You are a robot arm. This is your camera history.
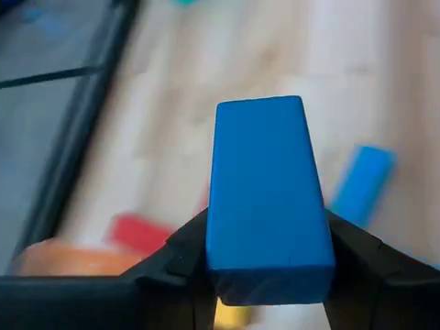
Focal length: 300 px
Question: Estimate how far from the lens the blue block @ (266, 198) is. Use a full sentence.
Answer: The distance between the camera and the blue block @ (266, 198) comes out to 7.8 cm.

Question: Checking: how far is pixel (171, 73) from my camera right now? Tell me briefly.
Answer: The z-distance from the camera to pixel (171, 73) is 37.2 cm.

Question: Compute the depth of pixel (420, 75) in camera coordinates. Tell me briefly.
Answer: Pixel (420, 75) is at a depth of 23.8 cm.

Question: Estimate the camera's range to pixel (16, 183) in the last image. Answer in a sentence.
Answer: Seen from the camera, pixel (16, 183) in the last image lies at a depth of 196.5 cm.

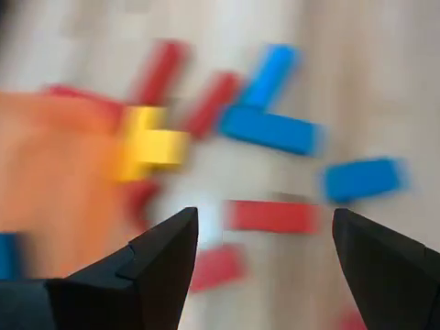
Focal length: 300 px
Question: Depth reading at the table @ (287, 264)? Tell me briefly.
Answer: Measured from the camera, the table @ (287, 264) is 25.5 cm away.

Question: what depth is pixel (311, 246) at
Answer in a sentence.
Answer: Relative to the camera, pixel (311, 246) sits at a depth of 25.7 cm.

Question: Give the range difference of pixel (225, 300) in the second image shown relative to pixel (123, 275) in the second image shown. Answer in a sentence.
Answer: Pixel (225, 300) in the second image shown is farther from the camera than pixel (123, 275) in the second image shown by 19.3 cm.

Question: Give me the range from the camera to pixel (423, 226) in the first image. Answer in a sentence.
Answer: The camera sees pixel (423, 226) in the first image at a depth of 19.7 cm.

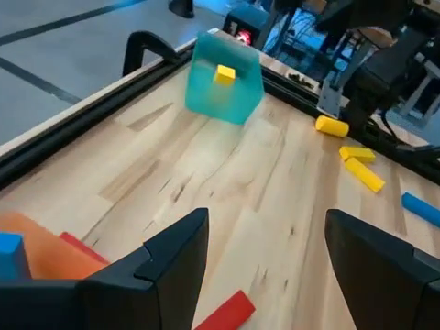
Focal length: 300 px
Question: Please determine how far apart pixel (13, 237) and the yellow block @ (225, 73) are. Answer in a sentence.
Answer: As the crow flies, pixel (13, 237) to the yellow block @ (225, 73) is 37.8 cm.

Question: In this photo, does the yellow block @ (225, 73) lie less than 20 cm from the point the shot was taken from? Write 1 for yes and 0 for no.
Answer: 0

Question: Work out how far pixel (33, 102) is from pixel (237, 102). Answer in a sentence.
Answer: A string stretched from pixel (33, 102) to pixel (237, 102) would measure 142.0 cm.

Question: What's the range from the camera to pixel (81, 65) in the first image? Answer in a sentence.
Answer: The camera is separated from pixel (81, 65) in the first image by 219.1 cm.

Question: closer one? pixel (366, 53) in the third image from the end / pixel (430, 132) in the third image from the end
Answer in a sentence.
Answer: Comparing pixel (366, 53) in the third image from the end and pixel (430, 132) in the third image from the end, the smaller distance from the camera belongs to pixel (430, 132) in the third image from the end.

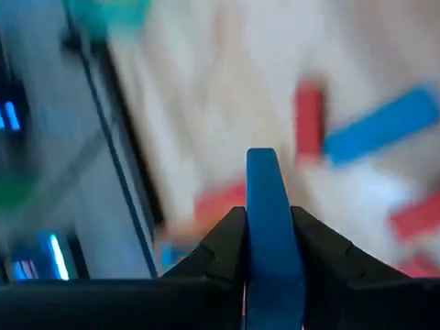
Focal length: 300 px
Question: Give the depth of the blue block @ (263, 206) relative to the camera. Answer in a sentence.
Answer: The distance between the lens and the blue block @ (263, 206) is 9.4 cm.

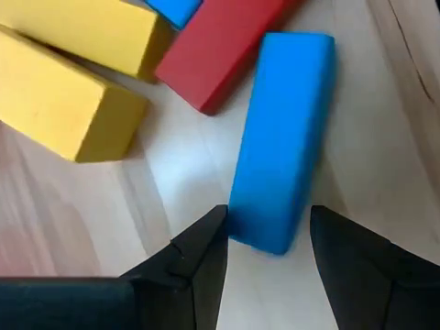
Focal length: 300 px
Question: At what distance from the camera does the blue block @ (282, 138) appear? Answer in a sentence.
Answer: Measured from the camera, the blue block @ (282, 138) is 9.7 cm away.

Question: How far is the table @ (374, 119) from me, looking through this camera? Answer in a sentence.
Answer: The z-distance from the camera to the table @ (374, 119) is 10.5 cm.

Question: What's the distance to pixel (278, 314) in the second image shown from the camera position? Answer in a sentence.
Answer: The distance from the camera to pixel (278, 314) in the second image shown is 24.6 cm.

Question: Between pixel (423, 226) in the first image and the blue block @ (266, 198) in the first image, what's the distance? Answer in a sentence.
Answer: From pixel (423, 226) in the first image to the blue block @ (266, 198) in the first image it is 18.0 cm.

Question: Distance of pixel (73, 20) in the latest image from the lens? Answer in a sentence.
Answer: The estimated depth of pixel (73, 20) in the latest image from the camera is 11.0 cm.

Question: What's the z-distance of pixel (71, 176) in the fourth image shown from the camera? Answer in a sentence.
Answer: In camera coordinates, pixel (71, 176) in the fourth image shown has a depth of 276.7 cm.

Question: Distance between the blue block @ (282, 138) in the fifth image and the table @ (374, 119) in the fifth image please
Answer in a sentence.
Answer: The distance from the blue block @ (282, 138) in the fifth image to the table @ (374, 119) in the fifth image is 3.7 cm.

